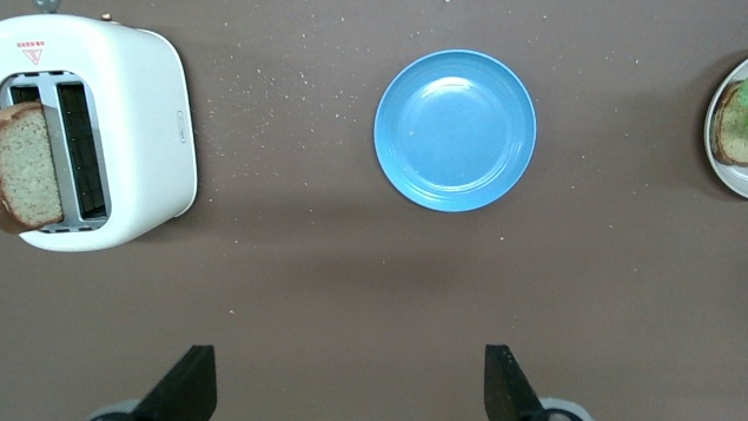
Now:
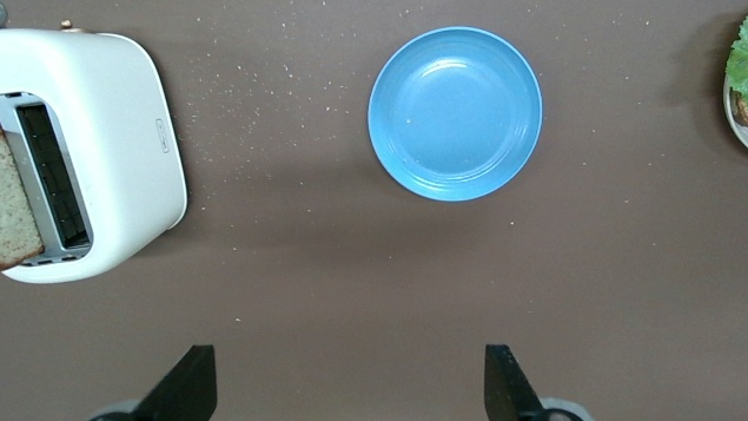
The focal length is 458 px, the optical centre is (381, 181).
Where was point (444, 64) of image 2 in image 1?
[449, 83]
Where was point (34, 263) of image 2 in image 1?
[52, 230]
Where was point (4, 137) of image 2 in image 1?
[42, 110]
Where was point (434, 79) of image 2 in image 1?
[438, 96]
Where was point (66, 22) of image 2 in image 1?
[106, 15]
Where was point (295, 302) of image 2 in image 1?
[288, 299]
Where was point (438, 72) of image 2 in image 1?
[443, 90]
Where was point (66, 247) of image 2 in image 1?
[84, 218]
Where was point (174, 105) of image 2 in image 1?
[195, 101]
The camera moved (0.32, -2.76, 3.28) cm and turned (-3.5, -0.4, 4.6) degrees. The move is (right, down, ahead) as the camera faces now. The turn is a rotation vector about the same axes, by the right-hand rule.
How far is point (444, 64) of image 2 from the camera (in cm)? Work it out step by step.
Match in image 1: (449, 83)
Lens distortion: small
Without the rotation = (449, 83) rotated by (3.5, 0.4, -4.6) degrees = (444, 48)
Shift in y = 48 − 64 = -16 px
Pixels from centre = 48 − 181 = -133 px
Depth = (focal length × move down − pixels from centre × move ahead) ÷ shift = (458 × (-2.76) − (-133) × 3.28) ÷ (-16) = (-1264.08 − (-436.24)) ÷ (-16) = -827.84 ÷ (-16) = 51.7 cm
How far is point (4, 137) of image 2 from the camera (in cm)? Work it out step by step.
Match in image 1: (42, 110)
Lens distortion: small
Without the rotation = (42, 110) rotated by (3.5, 0.4, -4.6) degrees = (38, 109)
Shift in x = 38 − 4 = 34 px
Pixels from centre = 38 − 381 = -343 px
Depth = (focal length × move right − pixels from centre × move ahead) ÷ shift = (458 × 0.32 − (-343) × 3.28) ÷ 34 = (146.56 − (-1125.04)) ÷ 34 = 1271.6 ÷ 34 = 37.4 cm
